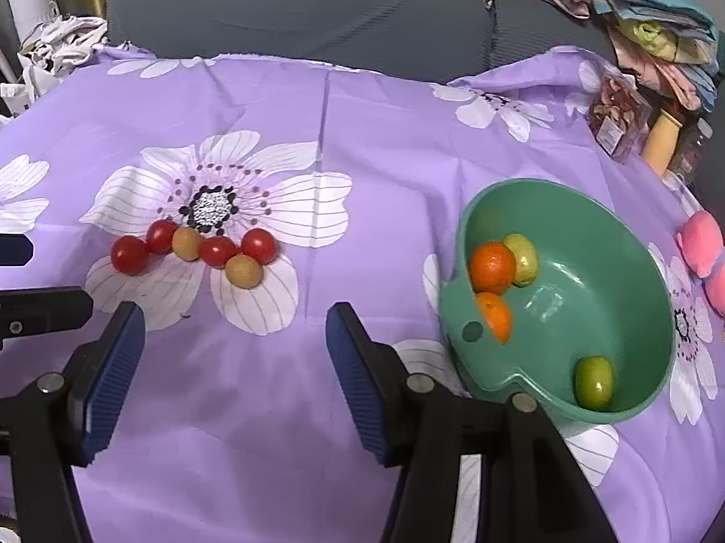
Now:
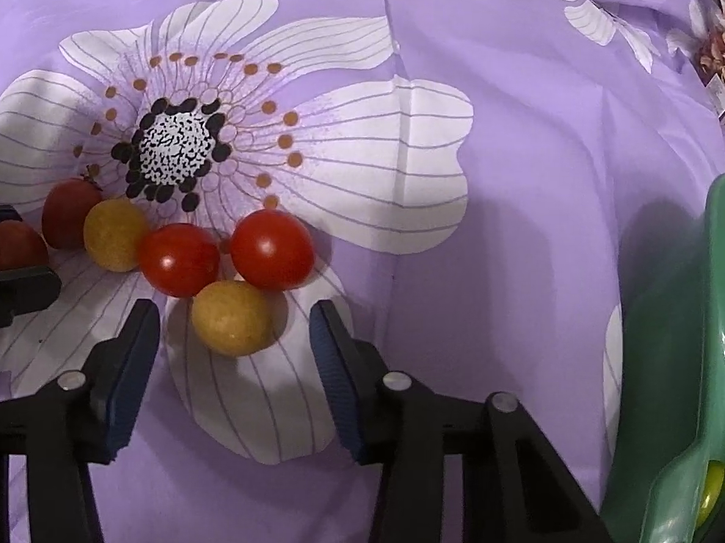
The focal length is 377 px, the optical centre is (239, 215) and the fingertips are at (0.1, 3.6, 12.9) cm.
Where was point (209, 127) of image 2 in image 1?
[228, 199]
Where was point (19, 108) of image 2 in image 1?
[124, 185]
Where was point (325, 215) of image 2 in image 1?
[281, 234]
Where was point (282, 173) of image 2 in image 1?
[262, 218]
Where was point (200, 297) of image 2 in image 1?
[227, 265]
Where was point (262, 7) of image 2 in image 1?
[251, 138]
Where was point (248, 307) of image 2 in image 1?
[249, 268]
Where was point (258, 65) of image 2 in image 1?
[250, 170]
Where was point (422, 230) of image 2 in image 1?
[326, 236]
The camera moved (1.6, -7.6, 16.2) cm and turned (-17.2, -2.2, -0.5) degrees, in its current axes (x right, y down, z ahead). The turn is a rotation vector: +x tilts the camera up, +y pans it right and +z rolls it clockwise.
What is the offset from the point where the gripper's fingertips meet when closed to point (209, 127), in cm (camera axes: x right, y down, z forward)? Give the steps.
Same point in image 1: (228, 199)
Lens distortion: small
Corrected for the turn = (228, 199) rotated by (17.2, 2.2, 0.5) degrees = (243, 81)
Disparity in y = 81 - 127 = -46 px
Pixels from centre = 81 - 215 = -134 px
Depth = (focal length * move down - pixels from centre * move ahead) / disparity = (377 * (-7.6) - (-134) * 16.2) / (-46) = (-2865.2 - (-2170.8)) / (-46) = -694.4 / (-46) = 15.1 cm
Right of the camera = (x - centre x) * depth / focal length = (209 - 239) * 15.1 / 377 = -1.2 cm
Down from the camera = (y - centre y) * depth / focal length = (127 - 215) * 15.1 / 377 = -3.5 cm
Offset = (right, down, depth) - fingertips = (-1.2, -3.5, 15.1) - (0.1, 3.6, 12.9) = (-1.3, -7.1, 2.2) cm
Between the fingers? no
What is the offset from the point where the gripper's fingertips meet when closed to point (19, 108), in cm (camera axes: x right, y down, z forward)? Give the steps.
Same point in image 1: (124, 185)
Lens distortion: too large to triangulate
Depth ~ 16.0 cm
Right of the camera ~ -11.0 cm
Down from the camera ~ -5.3 cm
Offset = (right, down, depth) - fingertips = (-11.0, -5.3, 16.0) - (0.1, 3.6, 12.9) = (-11.1, -8.9, 3.1) cm
Between the fingers? no
